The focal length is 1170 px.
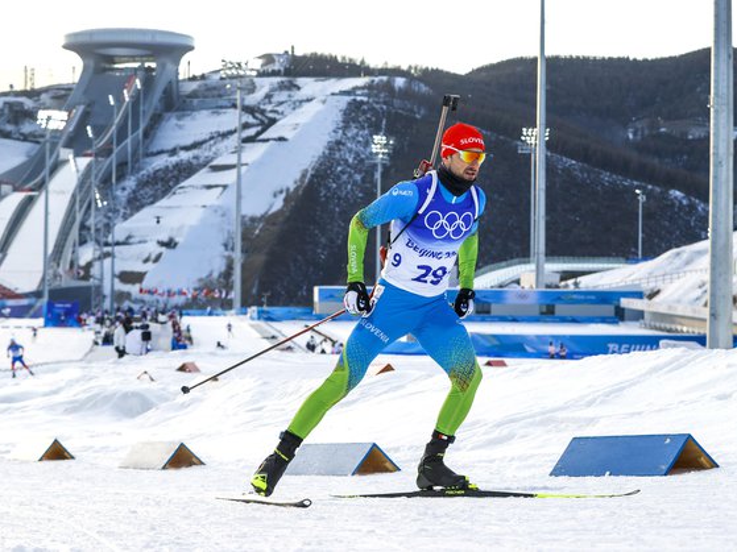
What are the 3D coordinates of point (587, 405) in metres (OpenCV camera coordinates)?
(2.07, 1.22, 11.08)

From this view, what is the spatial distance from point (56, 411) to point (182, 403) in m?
1.97

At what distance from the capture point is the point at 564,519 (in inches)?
218

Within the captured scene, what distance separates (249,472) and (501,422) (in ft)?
8.13

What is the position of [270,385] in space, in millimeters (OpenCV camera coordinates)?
(-1380, 1548, 16554)

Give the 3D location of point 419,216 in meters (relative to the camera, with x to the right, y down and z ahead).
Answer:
(0.29, -0.34, 6.69)

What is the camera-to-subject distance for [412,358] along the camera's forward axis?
2852cm

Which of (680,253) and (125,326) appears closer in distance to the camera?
(125,326)

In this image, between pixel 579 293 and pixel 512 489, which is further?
pixel 579 293

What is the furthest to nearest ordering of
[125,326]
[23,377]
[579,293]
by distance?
[579,293] > [125,326] > [23,377]

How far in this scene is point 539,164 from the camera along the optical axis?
40.5 meters

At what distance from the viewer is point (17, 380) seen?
2397cm

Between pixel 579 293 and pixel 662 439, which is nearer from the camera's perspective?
pixel 662 439

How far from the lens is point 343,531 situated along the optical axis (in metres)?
5.32

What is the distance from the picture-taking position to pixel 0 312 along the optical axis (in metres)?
61.3

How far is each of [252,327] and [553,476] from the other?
37.6 meters

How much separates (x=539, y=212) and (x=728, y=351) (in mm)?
28944

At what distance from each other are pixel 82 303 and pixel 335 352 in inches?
1635

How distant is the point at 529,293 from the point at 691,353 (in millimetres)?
34796

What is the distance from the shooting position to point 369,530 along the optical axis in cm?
536

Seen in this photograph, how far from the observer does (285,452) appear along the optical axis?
261 inches

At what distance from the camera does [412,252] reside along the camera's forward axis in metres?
6.74

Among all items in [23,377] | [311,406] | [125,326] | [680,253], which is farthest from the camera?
[680,253]
